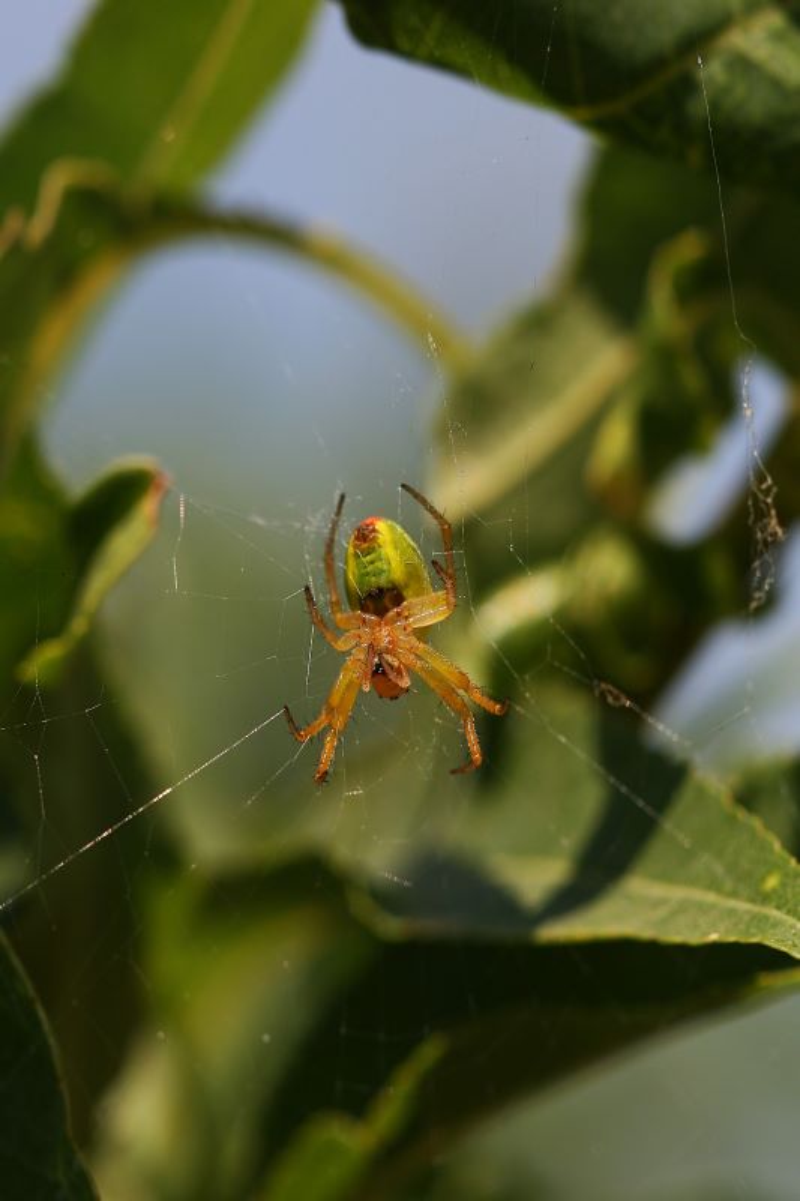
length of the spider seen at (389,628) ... 1.6 centimeters.
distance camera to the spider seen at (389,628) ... 11.7 centimeters.
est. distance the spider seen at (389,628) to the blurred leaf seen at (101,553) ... 3.3 centimeters.
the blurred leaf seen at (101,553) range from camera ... 8.7 centimeters.
